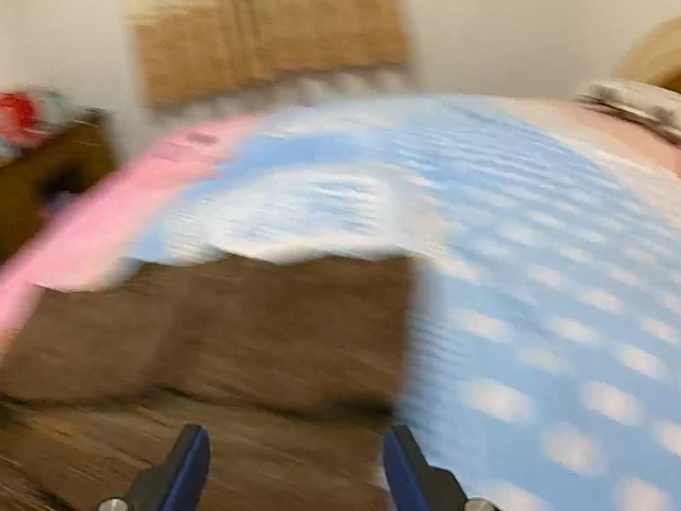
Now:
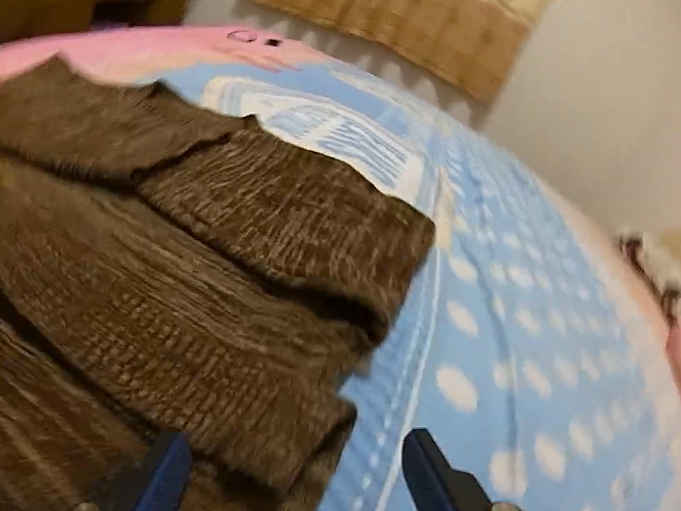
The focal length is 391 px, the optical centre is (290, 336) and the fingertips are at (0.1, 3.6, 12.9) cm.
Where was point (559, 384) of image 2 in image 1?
[601, 320]
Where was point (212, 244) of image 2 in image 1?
[251, 408]
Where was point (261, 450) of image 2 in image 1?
out of view
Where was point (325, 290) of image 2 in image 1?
[352, 398]
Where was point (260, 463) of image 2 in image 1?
out of view
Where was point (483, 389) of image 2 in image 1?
[536, 389]
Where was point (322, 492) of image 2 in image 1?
out of view
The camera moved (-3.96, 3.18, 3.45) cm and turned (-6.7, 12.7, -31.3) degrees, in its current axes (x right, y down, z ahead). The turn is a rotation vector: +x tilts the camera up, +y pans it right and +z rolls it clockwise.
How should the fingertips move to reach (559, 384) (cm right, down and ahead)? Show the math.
Same point in image 1: (601, 320)
Lens distortion: too large to triangulate
Depth ≈ 23.5 cm
Right of the camera ≈ 19.6 cm
Down from the camera ≈ 3.5 cm
From the fingertips = (right, down, depth) - fingertips = (19.6, 3.5, 23.5) - (0.1, 3.6, 12.9) = (19.5, -0.1, 10.6) cm
Between the fingers? no
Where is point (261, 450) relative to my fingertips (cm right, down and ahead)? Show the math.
Same point in image 1: out of view, so can't triangulate
Depth ≈ 12.7 cm
Right of the camera = (x - centre x) × depth / focal length = (261 - 290) × 12.7 / 391 = -0.9 cm
Down from the camera = (y - centre y) × depth / focal length = (450 - 336) × 12.7 / 391 = 3.7 cm
From the fingertips = (right, down, depth) - fingertips = (-0.9, 3.7, 12.7) - (0.1, 3.6, 12.9) = (-1.0, 0.1, -0.2) cm
Between the fingers? yes
